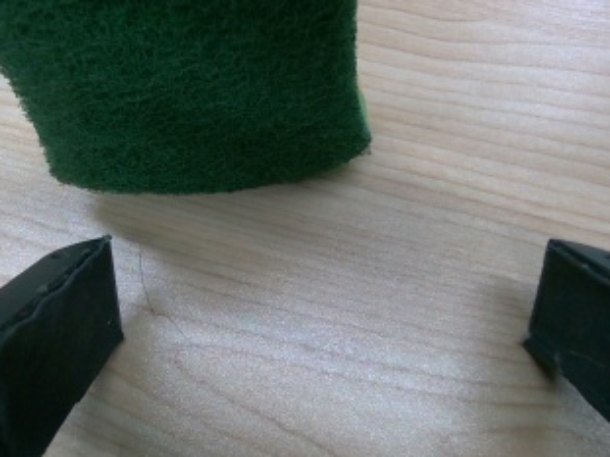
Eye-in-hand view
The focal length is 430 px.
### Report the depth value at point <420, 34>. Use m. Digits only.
0.140

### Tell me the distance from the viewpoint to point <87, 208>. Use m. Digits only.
0.108

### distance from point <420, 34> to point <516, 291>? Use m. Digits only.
0.088

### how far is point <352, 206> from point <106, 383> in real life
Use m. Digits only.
0.070

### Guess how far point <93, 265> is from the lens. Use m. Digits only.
0.074

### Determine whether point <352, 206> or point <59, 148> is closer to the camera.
point <59, 148>

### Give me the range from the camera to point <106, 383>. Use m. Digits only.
0.090

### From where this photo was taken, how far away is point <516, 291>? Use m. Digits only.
0.102

